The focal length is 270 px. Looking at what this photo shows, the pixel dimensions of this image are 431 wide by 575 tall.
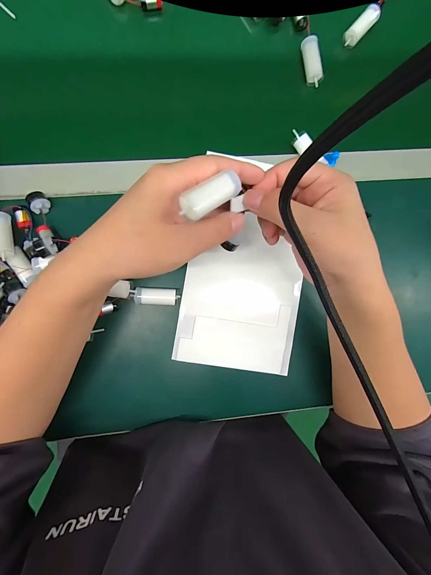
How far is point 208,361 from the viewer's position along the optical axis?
1.146ft

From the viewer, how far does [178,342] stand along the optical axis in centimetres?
34.0

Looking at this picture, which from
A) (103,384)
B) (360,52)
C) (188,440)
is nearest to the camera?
(188,440)

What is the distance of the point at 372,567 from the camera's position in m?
0.197

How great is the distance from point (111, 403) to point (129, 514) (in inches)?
5.96

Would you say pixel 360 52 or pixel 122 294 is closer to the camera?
pixel 122 294

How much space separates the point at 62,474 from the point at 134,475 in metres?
0.116

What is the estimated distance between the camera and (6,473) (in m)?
0.225

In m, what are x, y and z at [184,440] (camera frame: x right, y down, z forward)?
(-0.034, 0.164, 0.293)

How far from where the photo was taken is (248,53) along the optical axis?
1.319ft

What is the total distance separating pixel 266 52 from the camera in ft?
1.299

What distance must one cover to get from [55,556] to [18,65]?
54.2 cm

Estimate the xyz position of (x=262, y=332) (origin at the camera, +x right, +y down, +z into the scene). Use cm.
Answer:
(6.2, 5.9, 35.5)

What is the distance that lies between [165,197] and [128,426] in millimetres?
288

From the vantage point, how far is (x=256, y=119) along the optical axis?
1.493 feet

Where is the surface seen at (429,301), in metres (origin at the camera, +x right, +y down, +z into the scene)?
(0.298, 0.019, 0.380)

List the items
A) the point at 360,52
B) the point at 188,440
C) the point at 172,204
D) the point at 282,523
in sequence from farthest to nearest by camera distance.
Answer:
the point at 360,52 > the point at 188,440 > the point at 282,523 > the point at 172,204

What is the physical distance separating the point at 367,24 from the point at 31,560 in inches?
26.12

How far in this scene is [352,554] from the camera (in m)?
0.204

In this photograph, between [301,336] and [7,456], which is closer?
[7,456]

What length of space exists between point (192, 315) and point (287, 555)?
229 millimetres

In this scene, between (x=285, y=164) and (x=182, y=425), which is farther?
(x=182, y=425)

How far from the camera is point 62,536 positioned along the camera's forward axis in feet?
0.681
